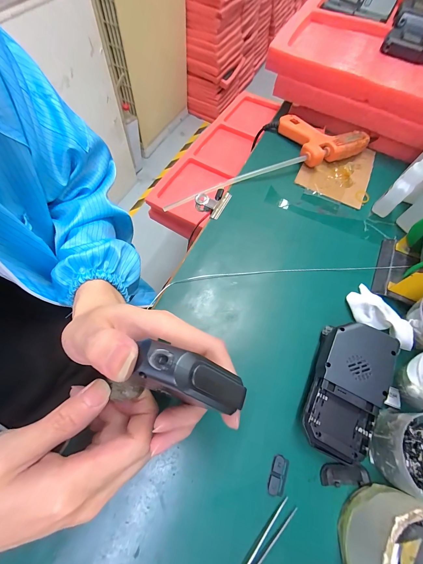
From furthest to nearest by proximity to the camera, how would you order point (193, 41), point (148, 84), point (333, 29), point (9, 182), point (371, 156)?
1. point (148, 84)
2. point (193, 41)
3. point (333, 29)
4. point (371, 156)
5. point (9, 182)

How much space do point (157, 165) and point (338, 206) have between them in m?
1.36

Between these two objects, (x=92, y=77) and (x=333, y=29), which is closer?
(x=333, y=29)

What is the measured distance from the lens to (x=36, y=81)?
0.26 metres

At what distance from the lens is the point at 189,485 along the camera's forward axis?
21.4 cm

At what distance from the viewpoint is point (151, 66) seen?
51.80 inches

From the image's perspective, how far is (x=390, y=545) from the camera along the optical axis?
158 mm

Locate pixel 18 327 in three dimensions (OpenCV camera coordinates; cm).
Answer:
(-22.9, 5.3, 29.3)

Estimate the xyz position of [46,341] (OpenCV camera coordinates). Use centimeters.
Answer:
(-20.0, 7.2, 29.9)

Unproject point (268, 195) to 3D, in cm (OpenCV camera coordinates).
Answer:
(8.3, -12.4, 35.6)

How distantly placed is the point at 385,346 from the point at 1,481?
0.30 metres

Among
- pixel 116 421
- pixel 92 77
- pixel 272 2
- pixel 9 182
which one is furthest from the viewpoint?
pixel 272 2

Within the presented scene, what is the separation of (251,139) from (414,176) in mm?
579

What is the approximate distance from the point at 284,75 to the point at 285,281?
0.33 m

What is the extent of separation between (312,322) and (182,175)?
55.4cm

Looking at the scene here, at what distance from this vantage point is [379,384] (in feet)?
0.71

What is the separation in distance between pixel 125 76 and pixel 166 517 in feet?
4.90

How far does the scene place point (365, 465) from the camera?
224 millimetres

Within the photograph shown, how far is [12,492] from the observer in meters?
0.13

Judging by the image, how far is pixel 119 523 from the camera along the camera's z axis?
197 mm

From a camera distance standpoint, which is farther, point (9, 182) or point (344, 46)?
point (344, 46)

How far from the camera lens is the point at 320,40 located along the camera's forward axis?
1.451 ft

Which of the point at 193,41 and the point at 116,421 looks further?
the point at 193,41
